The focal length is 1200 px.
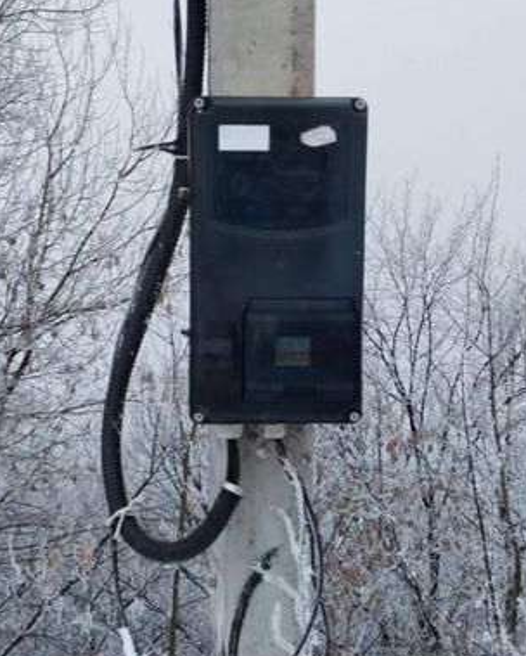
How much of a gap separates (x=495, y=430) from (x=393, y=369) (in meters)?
4.45

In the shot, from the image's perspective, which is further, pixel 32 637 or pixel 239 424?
pixel 32 637

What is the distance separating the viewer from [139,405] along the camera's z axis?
9.41 metres

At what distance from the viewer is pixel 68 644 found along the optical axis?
33.7 feet

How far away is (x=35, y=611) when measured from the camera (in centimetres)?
901

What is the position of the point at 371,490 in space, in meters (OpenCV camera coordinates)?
(0.77, 1.16, 8.57)

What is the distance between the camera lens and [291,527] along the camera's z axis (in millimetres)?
1795

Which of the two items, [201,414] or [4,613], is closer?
[201,414]

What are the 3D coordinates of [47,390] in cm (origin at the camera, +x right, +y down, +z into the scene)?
(-152, 44, 839)

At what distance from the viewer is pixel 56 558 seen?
7065 mm

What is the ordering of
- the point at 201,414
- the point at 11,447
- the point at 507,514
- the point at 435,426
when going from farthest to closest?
the point at 435,426
the point at 11,447
the point at 507,514
the point at 201,414

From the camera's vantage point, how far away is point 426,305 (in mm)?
12966

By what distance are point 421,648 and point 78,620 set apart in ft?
8.72

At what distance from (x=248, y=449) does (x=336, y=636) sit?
6973 millimetres

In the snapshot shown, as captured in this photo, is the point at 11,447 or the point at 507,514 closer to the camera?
the point at 507,514

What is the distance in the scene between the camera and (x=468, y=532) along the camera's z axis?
29.6 feet

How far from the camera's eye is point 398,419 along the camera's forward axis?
1085cm

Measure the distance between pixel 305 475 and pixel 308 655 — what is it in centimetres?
27

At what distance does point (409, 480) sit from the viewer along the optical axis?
30.0ft

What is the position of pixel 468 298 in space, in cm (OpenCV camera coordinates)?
(200, -28, 1192)

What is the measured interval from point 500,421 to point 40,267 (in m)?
3.30

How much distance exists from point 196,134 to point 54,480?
22.9 ft

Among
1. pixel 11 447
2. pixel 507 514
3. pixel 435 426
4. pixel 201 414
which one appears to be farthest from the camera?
pixel 435 426
